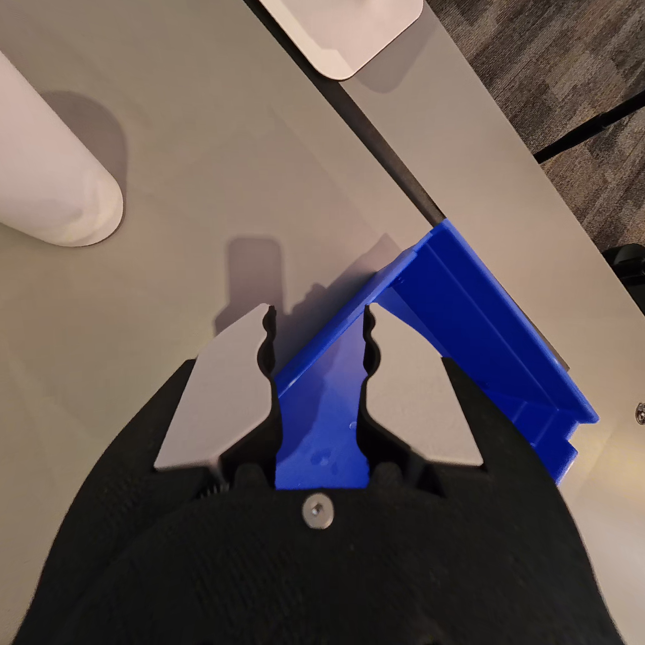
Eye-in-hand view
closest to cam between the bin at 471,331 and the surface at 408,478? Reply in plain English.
Comparing the bin at 471,331 and the surface at 408,478, the smaller distance from the camera belongs to the surface at 408,478.
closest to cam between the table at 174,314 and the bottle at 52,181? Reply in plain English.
Comparing the table at 174,314 and the bottle at 52,181, the smaller distance from the camera belongs to the bottle.
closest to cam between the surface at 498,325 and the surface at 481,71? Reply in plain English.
Comparing the surface at 498,325 and the surface at 481,71, the smaller distance from the camera belongs to the surface at 498,325.
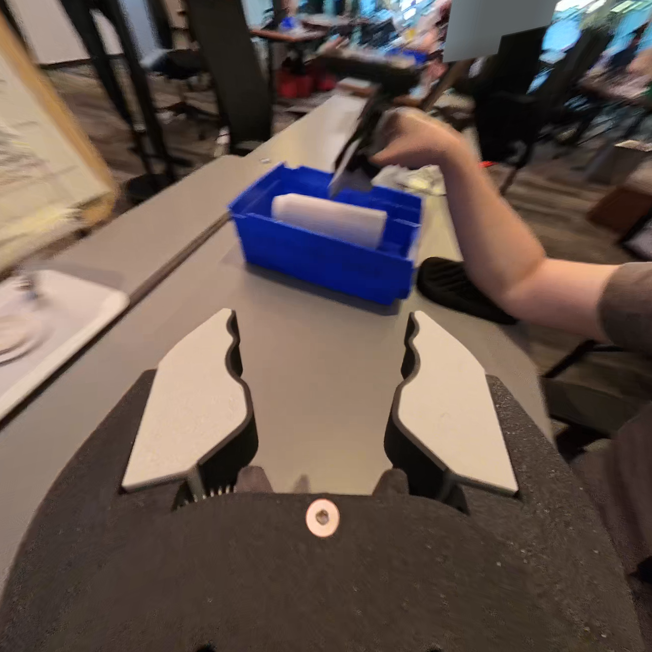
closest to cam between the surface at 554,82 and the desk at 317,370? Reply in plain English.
Comparing the surface at 554,82 and the desk at 317,370, the smaller distance from the camera belongs to the desk at 317,370.
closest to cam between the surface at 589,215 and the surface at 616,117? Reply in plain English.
Comparing the surface at 589,215 and the surface at 616,117, the smaller distance from the camera belongs to the surface at 589,215.
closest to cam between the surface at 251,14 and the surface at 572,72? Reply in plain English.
Comparing the surface at 251,14 and the surface at 572,72, the smaller distance from the camera belongs to the surface at 572,72.
